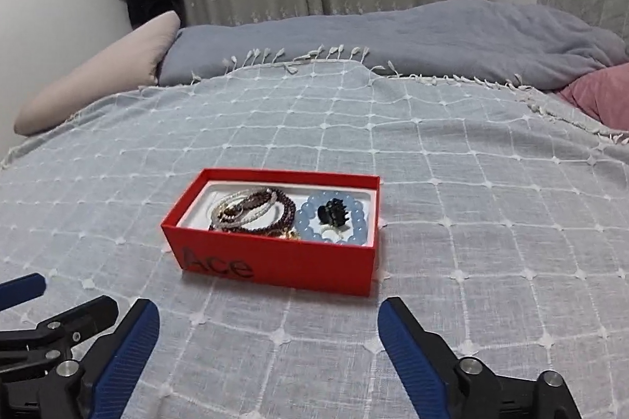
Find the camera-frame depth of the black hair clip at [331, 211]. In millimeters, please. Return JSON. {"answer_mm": 261}
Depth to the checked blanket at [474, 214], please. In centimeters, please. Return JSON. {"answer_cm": 28.7}
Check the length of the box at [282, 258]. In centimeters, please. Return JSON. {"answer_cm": 18.3}
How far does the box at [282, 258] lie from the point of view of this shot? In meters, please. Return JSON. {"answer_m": 0.243}
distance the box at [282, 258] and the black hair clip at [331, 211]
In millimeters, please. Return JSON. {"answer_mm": 57}
